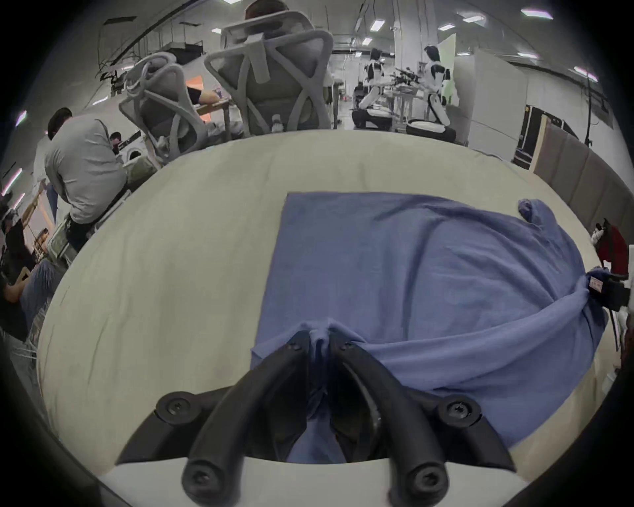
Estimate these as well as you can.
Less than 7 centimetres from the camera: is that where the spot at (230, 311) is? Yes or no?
No

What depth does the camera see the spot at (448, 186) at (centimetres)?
29.4 centimetres

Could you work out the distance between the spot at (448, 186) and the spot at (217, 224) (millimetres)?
414 millimetres

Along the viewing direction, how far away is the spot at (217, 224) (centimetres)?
24.7 centimetres

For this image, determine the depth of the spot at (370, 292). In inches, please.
6.3 inches

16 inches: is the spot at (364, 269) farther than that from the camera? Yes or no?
No

